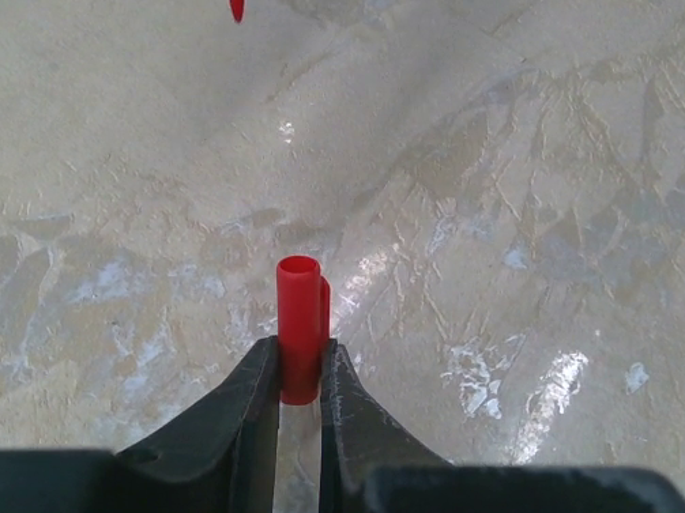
Work out how far the cap near [297, 325] is from the camera's viewpoint. -> Maybe 13.2 cm.
Which lies at a shorter distance from the camera: the spot at pixel [282, 89] or the spot at pixel [51, 398]? -> The spot at pixel [51, 398] is closest.
Could you check which is nearer to the camera, the spot at pixel [301, 376] or the spot at pixel [569, 414]? -> The spot at pixel [301, 376] is nearer.
So how far away from us is the spot at pixel [11, 105] in this picture? -> It's 21.7 cm away.
What distance is there between the cap near [297, 325] and the spot at pixel [51, 398]? -> roughly 9.9 cm
what depth is the spot at pixel [454, 304] at -> Roughly 18.1 cm.
Is distance camera to the spot at pixel [648, 256] smaller than 8 cm? (Y/N) -> N
